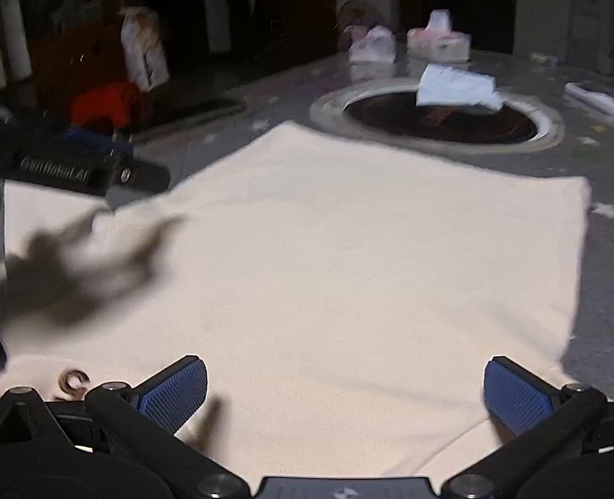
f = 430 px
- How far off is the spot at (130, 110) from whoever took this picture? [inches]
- Its depth is about 74.4 inches.
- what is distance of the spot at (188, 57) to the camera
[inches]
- Roughly 172.8 inches.
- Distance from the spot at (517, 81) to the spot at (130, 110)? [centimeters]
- Around 178.6 centimeters, point to point.
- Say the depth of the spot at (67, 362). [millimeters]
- It's roughly 175 millimeters from the lens.
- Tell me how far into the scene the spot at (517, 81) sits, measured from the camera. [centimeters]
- I'd estimate 64.3 centimeters.
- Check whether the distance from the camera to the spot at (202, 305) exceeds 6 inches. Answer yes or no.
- Yes.
